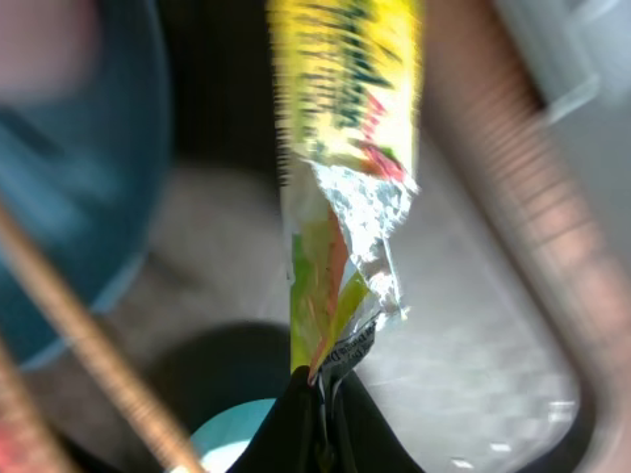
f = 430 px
Does pixel (x=443, y=78) fall at a range of less than 9 centimeters from the camera? True or false?

False.

How far does the camera sit from pixel (x=70, y=209)?

17 centimeters.

Estimate the camera's range to pixel (x=287, y=432).

6 centimeters.

Compute the depth of pixel (x=116, y=273) in camera coordinates.

14 centimeters.

Camera distance of pixel (x=373, y=407)?

7 centimeters.

Say the depth of pixel (x=609, y=298).

21 centimeters.

Estimate the true distance between pixel (x=224, y=414) and pixel (x=373, y=407).

15 centimeters.

